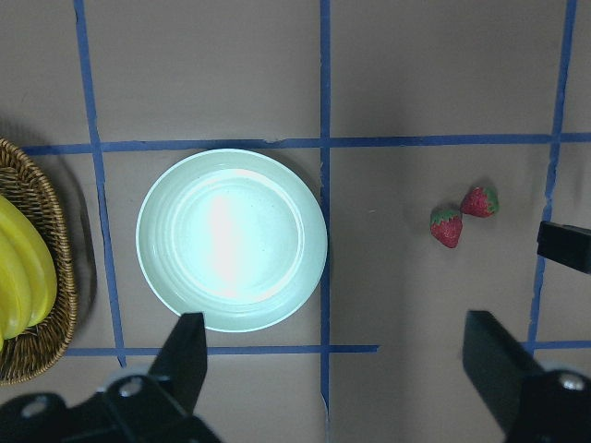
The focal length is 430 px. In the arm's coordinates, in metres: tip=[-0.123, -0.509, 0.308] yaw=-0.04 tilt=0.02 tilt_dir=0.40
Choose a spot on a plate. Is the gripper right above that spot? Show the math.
Plate: pixel (231, 231)
Spot straight below the gripper: (316, 202)
Gap right in the image ≈ -0.091 m
Gap up in the image ≈ -0.033 m
Image right, in the arm's axes = (cos(yaw), sin(yaw)) = (cos(-0.04), sin(-0.04)) = (0.999, -0.040)
Image up, in the arm's axes = (-sin(yaw), cos(yaw)) = (0.040, 0.999)
Move = gap right × image right + gap up × image up = -0.091 × (0.999, -0.040) + (-0.033) × (0.040, 0.999) = (-0.092, -0.029) m
Goal = tip + move = (-0.123, -0.509) + (-0.092, -0.029) = (-0.215, -0.538) m
Length of the move = √((-0.092)² + (-0.029)²) = 0.096 m
Lined up (within 0.02 m)? 0.096 ≥ 0.02, so no
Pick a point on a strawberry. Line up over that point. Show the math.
Strawberry: pixel (446, 221)
Spot straight below the gripper: (316, 202)
Gap right in the image ≈ 0.133 m
Gap up in the image ≈ -0.022 m
Image right, in the arm's axes = (cos(yaw), sin(yaw)) = (cos(-0.04), sin(-0.04)) = (0.999, -0.040)
Image up, in the arm's axes = (-sin(yaw), cos(yaw)) = (0.040, 0.999)
Move = gap right × image right + gap up × image up = 0.133 × (0.999, -0.040) + (-0.022) × (0.040, 0.999) = (0.132, -0.027) m
Goal = tip + move = (-0.123, -0.509) + (0.132, -0.027) = (0.009, -0.536) m
Length of the move = √(0.132² + (-0.027)²) = 0.135 m
Already lined up (within 0.02 m)? 0.135 ≥ 0.02, so no
